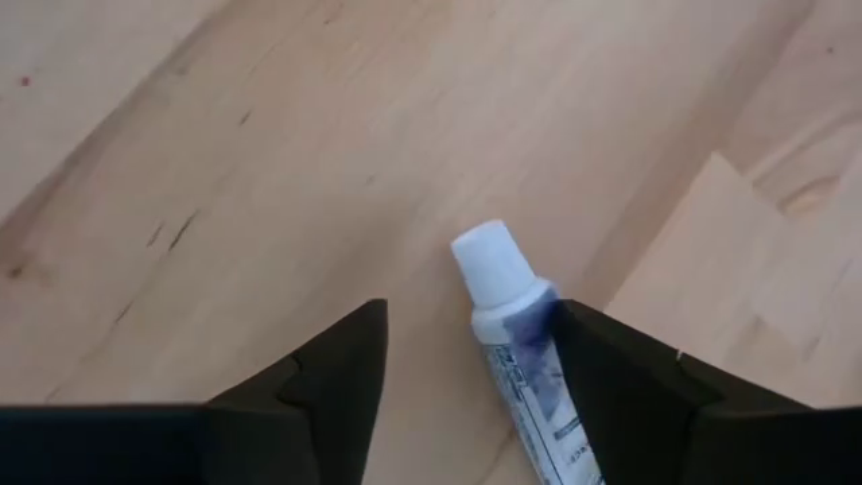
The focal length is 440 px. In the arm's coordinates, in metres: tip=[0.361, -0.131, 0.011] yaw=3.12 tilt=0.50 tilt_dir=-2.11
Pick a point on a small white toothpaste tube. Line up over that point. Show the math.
Small white toothpaste tube: pixel (519, 342)
Going straight down, the gripper lands at: (475, 322)
Gap right in the picture ~ 0.010 m
Gap up in the picture ~ -0.005 m
Picture right, in the arm's axes = (cos(yaw), sin(yaw)) = (cos(3.12), sin(3.12)) = (-1.000, 0.022)
Picture up, in the arm's axes = (-sin(yaw), cos(yaw)) = (-0.022, -1.000)
Move = gap right * picture right + gap up * picture up = 0.010 * (-1.000, 0.022) + (-0.005) * (-0.022, -1.000) = (-0.010, 0.005) m
Goal = tip + move = (0.361, -0.131) + (-0.010, 0.005) = (0.351, -0.126) m
Length of the move = sqrt((-0.010)**2 + 0.005**2) = 0.011 m
Lined up before the move (within 0.02 m)? 0.011 < 0.02, so yes
